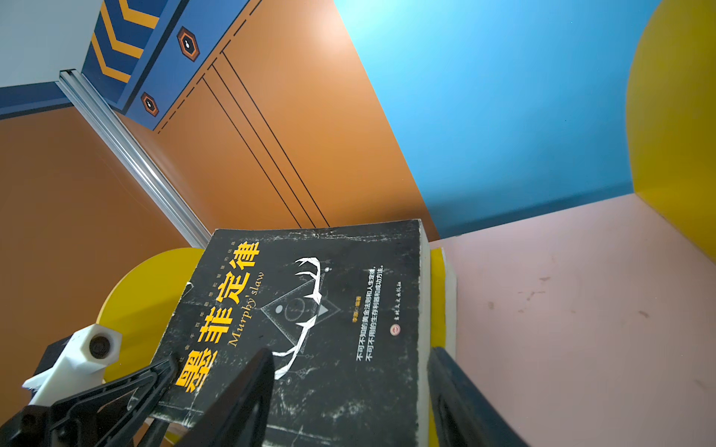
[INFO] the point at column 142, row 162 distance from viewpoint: 63.9 cm
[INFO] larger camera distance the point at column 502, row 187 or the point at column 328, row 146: the point at column 328, row 146
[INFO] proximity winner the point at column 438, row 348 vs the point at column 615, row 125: the point at column 438, row 348
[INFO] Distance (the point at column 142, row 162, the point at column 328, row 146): 53.4 cm
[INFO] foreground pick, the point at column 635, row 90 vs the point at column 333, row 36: the point at column 635, row 90
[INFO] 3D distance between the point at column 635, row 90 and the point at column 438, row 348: 19.6 cm
